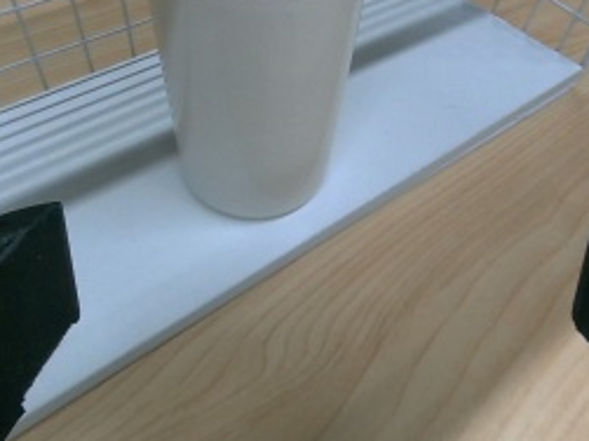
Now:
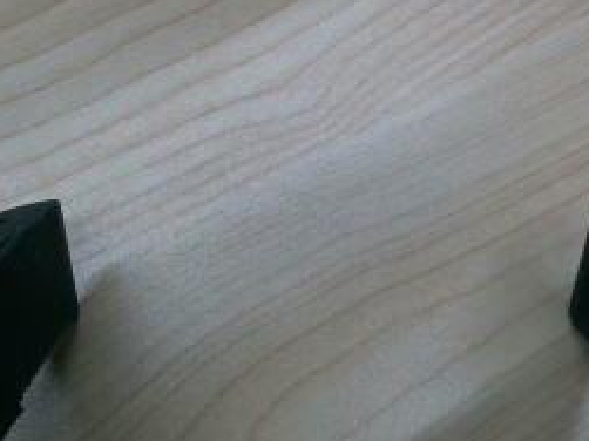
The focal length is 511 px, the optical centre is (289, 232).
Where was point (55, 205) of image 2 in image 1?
on the gripper
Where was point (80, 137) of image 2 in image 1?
out of view
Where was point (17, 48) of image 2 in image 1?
out of view
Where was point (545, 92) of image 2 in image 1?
out of view
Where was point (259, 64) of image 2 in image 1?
out of view
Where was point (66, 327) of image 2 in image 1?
on the gripper
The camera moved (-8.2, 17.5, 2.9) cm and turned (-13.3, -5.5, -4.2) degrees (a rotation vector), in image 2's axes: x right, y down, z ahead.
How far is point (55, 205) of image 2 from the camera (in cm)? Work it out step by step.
Same point in image 1: it moves with the camera, so can't triangulate
Depth by eye ~ 8.2 cm
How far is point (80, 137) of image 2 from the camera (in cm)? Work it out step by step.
Same point in image 1: out of view, so can't triangulate
Depth by eye ~ 11.1 cm
